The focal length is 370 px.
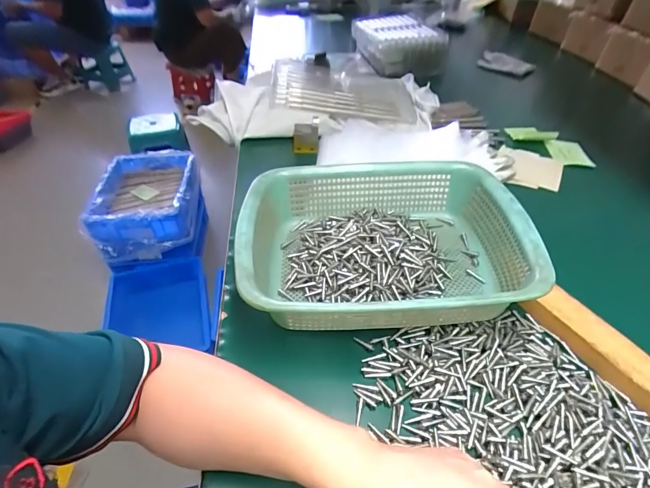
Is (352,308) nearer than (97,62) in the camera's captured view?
Yes

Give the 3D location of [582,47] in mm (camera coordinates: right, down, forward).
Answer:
(712, -540, 1008)

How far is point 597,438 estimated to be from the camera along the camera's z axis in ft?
0.96

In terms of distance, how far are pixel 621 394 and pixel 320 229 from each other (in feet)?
1.14

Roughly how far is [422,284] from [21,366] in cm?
33.7

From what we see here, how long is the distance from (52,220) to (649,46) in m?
2.20

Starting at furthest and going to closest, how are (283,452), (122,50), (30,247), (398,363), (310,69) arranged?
(122,50), (30,247), (310,69), (398,363), (283,452)

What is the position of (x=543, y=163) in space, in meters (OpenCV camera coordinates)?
(0.366, -0.134, 0.609)

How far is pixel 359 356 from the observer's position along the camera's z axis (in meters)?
0.36

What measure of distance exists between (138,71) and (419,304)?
2050mm

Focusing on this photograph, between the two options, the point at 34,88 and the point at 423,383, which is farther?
the point at 34,88

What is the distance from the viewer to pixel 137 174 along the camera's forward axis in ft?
4.29

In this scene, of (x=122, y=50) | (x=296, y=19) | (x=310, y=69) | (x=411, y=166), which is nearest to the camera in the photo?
(x=411, y=166)

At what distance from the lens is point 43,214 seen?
1669mm

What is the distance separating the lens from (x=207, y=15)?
1517 mm

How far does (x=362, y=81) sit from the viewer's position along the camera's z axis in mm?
769

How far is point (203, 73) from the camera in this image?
70.08 inches

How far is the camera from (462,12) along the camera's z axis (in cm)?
132.2

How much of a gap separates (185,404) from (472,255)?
13.32 inches

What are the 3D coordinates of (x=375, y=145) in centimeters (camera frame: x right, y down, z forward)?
(9.3, -18.2, 67.9)

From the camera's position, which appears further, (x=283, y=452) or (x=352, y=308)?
(x=352, y=308)

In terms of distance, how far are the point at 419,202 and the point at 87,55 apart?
212.2cm

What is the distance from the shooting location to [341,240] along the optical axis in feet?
1.42
